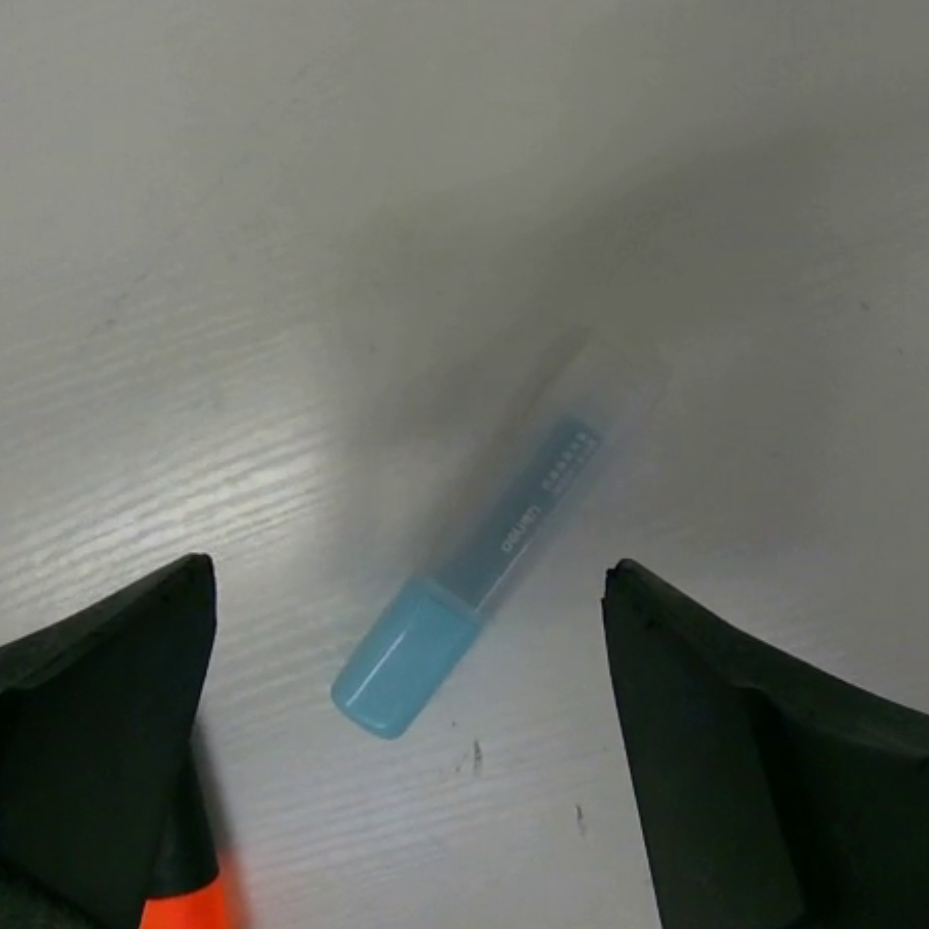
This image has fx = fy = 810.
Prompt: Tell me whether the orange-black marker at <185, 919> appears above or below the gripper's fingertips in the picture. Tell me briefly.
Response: In the picture, the orange-black marker at <185, 919> is below the gripper's fingertips.

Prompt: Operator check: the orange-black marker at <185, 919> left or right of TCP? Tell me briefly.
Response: Left, judging by the image.

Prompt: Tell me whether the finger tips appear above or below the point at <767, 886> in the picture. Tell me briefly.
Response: The finger tips appear above the point at <767, 886> in the picture.

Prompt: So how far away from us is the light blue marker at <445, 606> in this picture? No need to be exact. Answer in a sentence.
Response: The depth is 0.21 metres.

